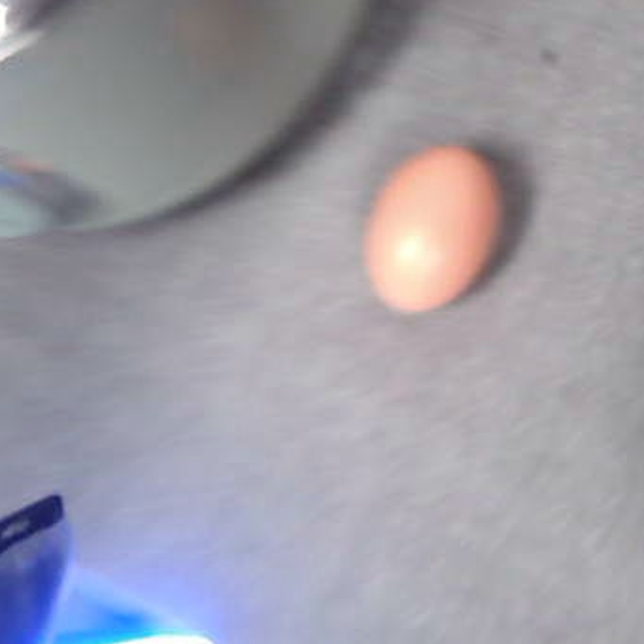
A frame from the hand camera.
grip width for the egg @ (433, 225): 4.6 cm
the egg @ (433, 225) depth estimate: 28.9 cm
